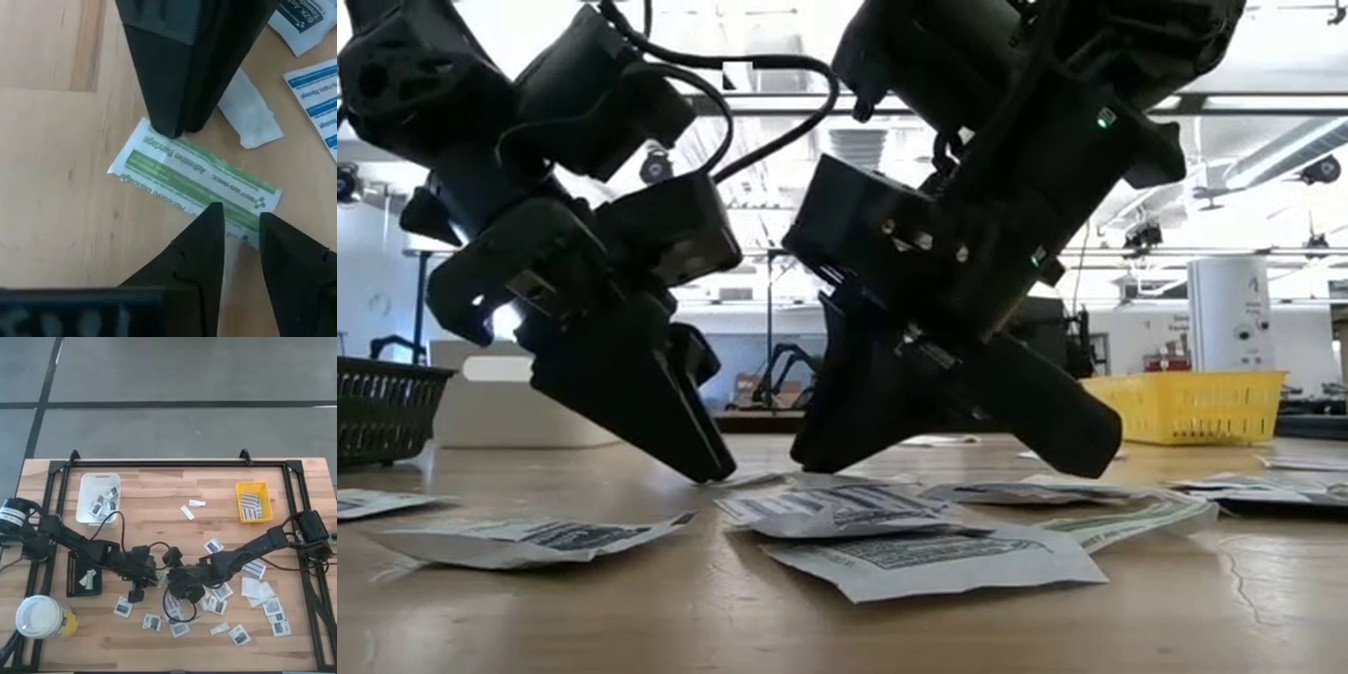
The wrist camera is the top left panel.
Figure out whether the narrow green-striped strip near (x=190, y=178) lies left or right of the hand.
Measured against the claw, the narrow green-striped strip near (x=190, y=178) lies left.
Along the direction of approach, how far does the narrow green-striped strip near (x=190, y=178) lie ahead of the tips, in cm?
The gripper's remaining advance to be level with the narrow green-striped strip near (x=190, y=178) is 0.8 cm.
